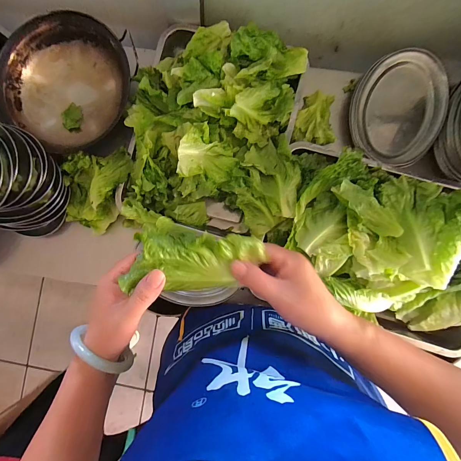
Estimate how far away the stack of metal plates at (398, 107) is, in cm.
49.9
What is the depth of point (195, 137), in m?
0.44
